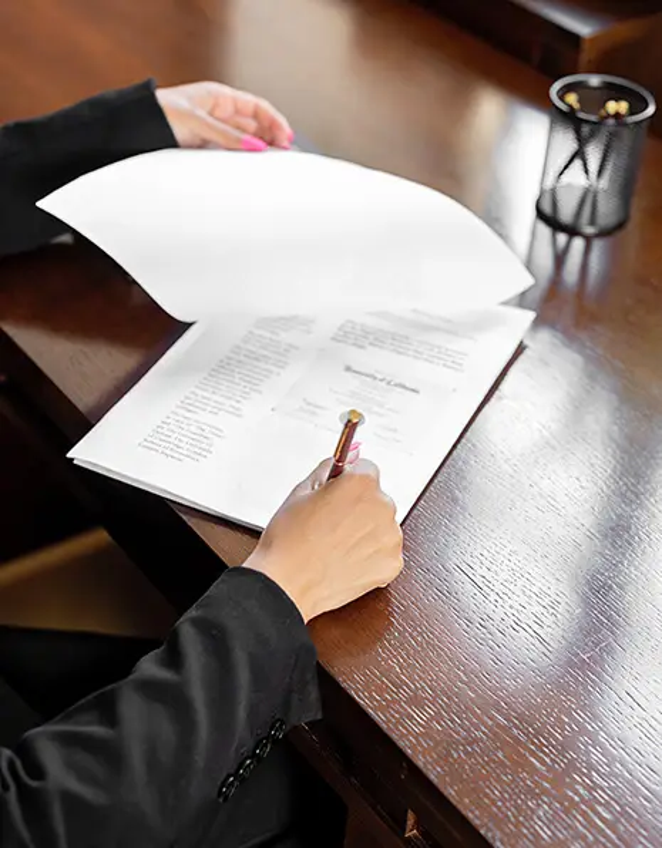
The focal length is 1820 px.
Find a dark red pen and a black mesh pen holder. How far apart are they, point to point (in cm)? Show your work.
Dark red pen: at (345, 443), depth ≈ 94.9 cm
Black mesh pen holder: at (592, 152), depth ≈ 116.8 cm
Offset across the image ≈ 24.5 cm
Depth offset = 116.8 - 94.9 = 21.9 cm
Straight-line distance = √(offset across the image² + depth offset²) = √(24.5² + 21.9²) = 32.9 cm
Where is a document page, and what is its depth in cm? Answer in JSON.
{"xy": [286, 235], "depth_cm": 113.0}
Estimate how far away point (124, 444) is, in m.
1.01
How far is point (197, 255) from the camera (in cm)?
111.2
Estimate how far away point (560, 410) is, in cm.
104.3
